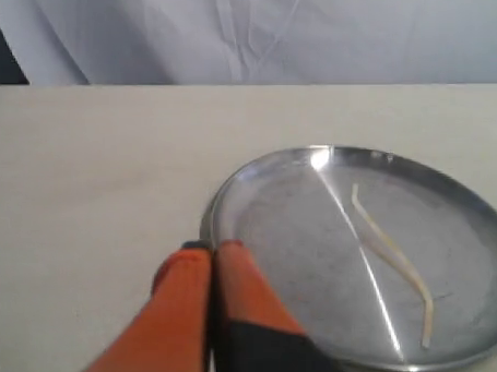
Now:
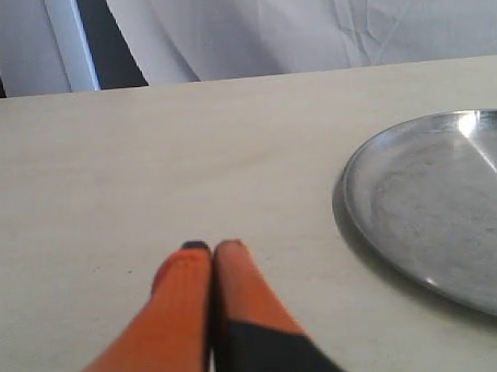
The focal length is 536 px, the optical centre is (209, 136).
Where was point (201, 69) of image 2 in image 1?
[86, 67]
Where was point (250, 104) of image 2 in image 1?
[132, 117]
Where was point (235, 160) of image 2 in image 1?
[112, 182]
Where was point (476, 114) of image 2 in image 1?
[330, 149]
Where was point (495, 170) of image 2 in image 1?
[341, 207]
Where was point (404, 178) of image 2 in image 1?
[266, 210]
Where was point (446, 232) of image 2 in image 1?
[295, 268]
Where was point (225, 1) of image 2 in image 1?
[113, 2]
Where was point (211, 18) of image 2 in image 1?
[98, 16]
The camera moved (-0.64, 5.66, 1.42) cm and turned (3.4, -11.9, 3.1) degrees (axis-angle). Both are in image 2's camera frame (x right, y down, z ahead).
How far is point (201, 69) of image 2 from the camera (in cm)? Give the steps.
Match in image 1: (86, 67)
Lens distortion: small
Without the rotation = (86, 67) rotated by (-3.4, 11.9, -3.1) degrees = (197, 104)
Parallax in y = 104 - 69 = 35 px
Pixels from centre = 104 - 136 = -32 px
Depth = (focal length × move down - pixels from centre × move ahead) / parallax = (536 × 5.66 - (-32) × 1.42) / 35 = (3033.76 - (-45.44)) / 35 = 3079.2 / 35 = 88.0 cm
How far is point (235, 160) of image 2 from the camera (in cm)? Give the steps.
Match in image 1: (112, 182)
Lens distortion: small
Without the rotation = (112, 182) rotated by (-3.4, 11.9, -3.1) degrees = (228, 216)
Parallax in y = 216 - 160 = 56 px
Pixels from centre = 216 - 136 = 80 px
Depth = (focal length × move down - pixels from centre × move ahead) / parallax = (536 × 5.66 - 80 × 1.42) / 56 = (3033.76 - 113.6) / 56 = 2920.16 / 56 = 52.1 cm
